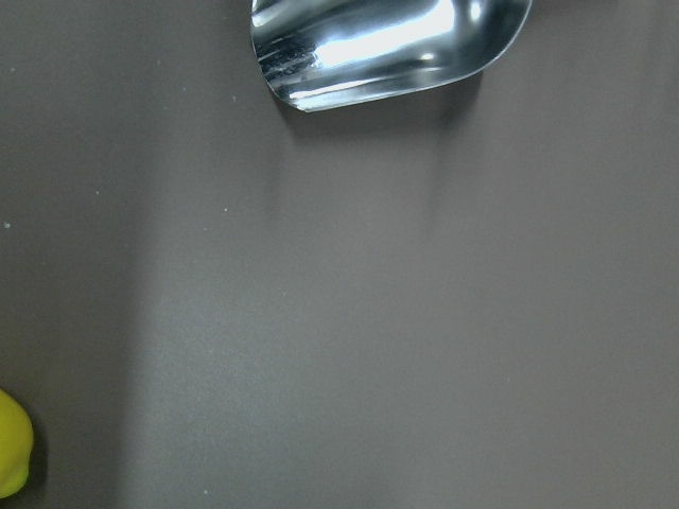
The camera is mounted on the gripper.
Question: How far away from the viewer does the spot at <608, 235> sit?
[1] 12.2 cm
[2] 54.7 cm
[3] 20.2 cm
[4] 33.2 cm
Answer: 4

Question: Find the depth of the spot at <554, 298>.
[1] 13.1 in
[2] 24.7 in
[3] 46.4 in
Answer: 1

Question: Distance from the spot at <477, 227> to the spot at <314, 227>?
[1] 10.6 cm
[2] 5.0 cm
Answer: 1

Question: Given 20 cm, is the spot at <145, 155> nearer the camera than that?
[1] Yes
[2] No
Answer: 2

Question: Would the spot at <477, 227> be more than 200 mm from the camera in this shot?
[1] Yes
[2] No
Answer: 1

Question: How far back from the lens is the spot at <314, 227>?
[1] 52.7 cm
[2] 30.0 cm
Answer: 2

